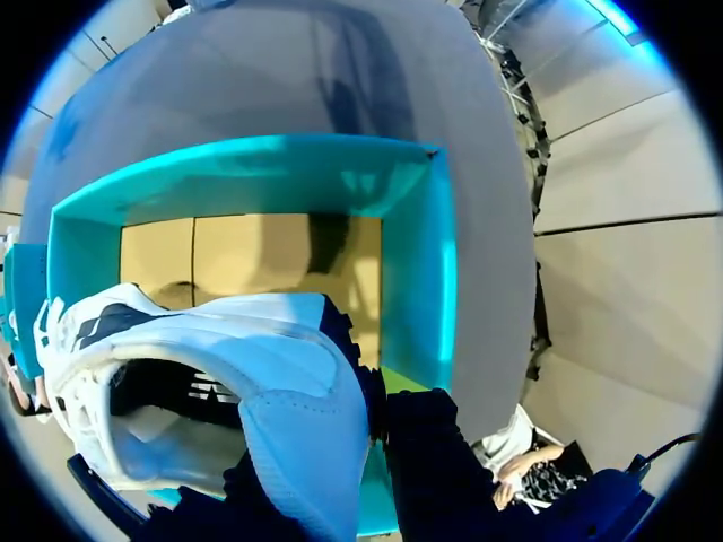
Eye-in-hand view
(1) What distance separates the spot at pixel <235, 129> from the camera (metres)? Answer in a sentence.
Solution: The depth of the spot at pixel <235, 129> is 0.229 m.
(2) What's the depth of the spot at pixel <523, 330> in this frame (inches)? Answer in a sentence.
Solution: Relative to the camera, the spot at pixel <523, 330> sits at a depth of 11.2 in.
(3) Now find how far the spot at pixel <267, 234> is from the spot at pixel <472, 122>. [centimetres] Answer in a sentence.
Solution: Between the spot at pixel <472, 122> and the spot at pixel <267, 234>, the distance is 32.2 cm.
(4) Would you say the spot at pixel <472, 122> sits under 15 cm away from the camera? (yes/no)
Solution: no
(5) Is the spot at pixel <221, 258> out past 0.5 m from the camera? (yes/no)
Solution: no
